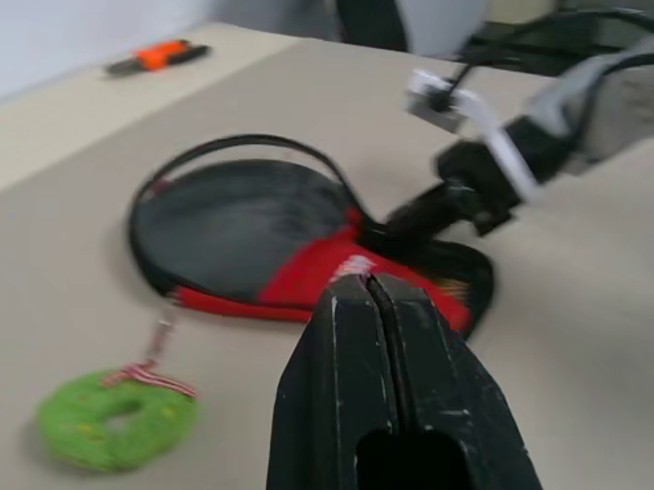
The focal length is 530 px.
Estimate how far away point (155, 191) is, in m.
0.445
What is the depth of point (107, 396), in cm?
27.9
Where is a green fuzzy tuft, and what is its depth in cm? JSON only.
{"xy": [156, 416], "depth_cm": 26.8}
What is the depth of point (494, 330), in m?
0.321
